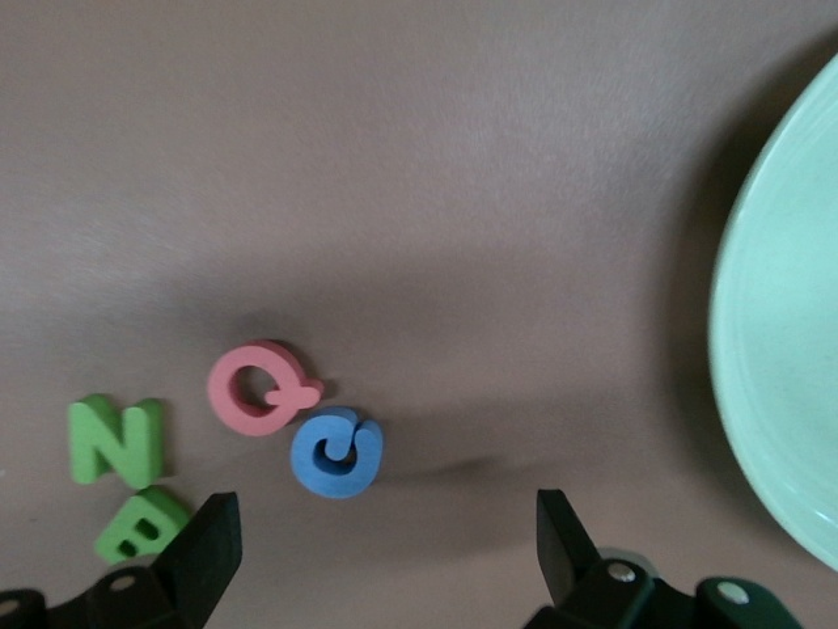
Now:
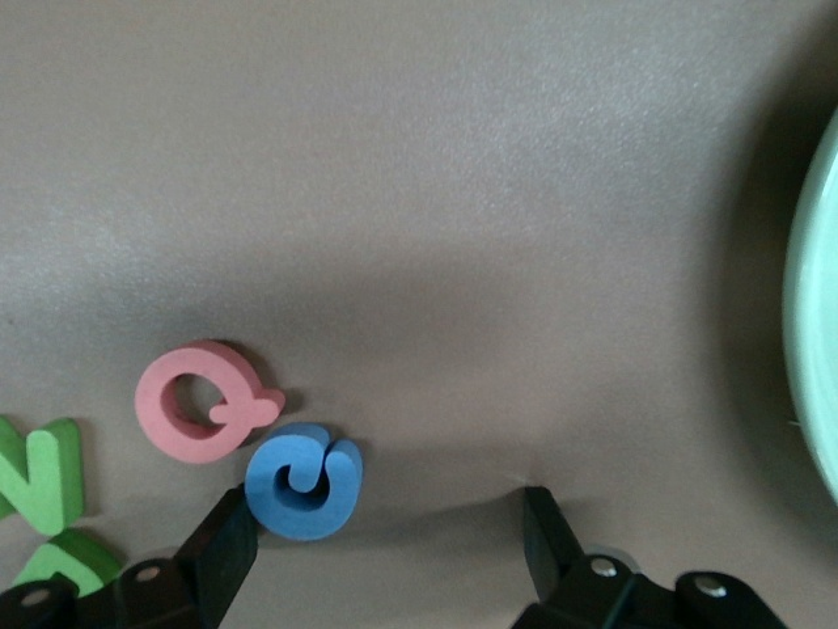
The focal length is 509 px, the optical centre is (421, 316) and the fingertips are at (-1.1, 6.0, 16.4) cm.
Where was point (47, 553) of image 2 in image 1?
[135, 503]
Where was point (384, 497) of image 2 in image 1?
[400, 464]
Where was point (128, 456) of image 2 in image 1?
[201, 429]
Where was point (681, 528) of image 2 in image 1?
[636, 498]
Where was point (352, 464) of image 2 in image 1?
[375, 439]
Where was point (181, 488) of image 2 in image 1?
[240, 455]
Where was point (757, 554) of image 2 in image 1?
[697, 520]
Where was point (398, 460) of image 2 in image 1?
[411, 436]
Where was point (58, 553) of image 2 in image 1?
[143, 504]
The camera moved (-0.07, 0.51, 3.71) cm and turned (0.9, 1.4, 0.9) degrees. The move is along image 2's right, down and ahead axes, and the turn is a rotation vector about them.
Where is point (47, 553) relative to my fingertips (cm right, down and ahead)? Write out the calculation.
Same point in image 1: (135, 503)
Lens distortion: small
With the camera's turn undone = (135, 503) rotated by (-0.9, -1.4, -0.9) degrees = (120, 520)
Shift in x = 120 - 47 = 73 px
Pixels from centre = 120 - 421 = -301 px
Depth = (focal length · move right - pixels from centre · move ahead) / shift = (509 · (-0.07) - (-301) · 3.71) / 73 = (-35.63 - (-1116.71)) / 73 = 1081.08 / 73 = 14.8 cm
Right of the camera ≈ -11.0 cm
Down from the camera ≈ 7.0 cm
From the fingertips = (right, down, depth) - fingertips = (-11.0, 7.0, 14.8) - (-1.1, 6.0, 16.4) = (-9.9, 1.0, -1.6) cm
Would closing now pinch that exact spot? no
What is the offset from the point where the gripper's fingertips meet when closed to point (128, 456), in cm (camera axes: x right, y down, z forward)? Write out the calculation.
Same point in image 1: (201, 429)
Lens distortion: small
With the camera's turn undone = (201, 429) rotated by (-0.9, -1.4, -0.9) degrees = (187, 442)
Shift in x = 187 - 128 = 59 px
Pixels from centre = 187 - 421 = -234 px
Depth = (focal length · move right - pixels from centre · move ahead) / shift = (509 · (-0.07) - (-234) · 3.71) / 59 = (-35.63 - (-868.14)) / 59 = 832.51 / 59 = 14.1 cm
Right of the camera = (x - centre x) · depth / focal length = (128 - 421) · 14.1 / 509 = -8.1 cm
Down from the camera = (y - centre y) · depth / focal length = (456 - 316) · 14.1 / 509 = 3.9 cm
From the fingertips = (right, down, depth) - fingertips = (-8.1, 3.9, 14.1) - (-1.1, 6.0, 16.4) = (-7.0, -2.1, -2.3) cm
Would closing now pinch that exact spot? no
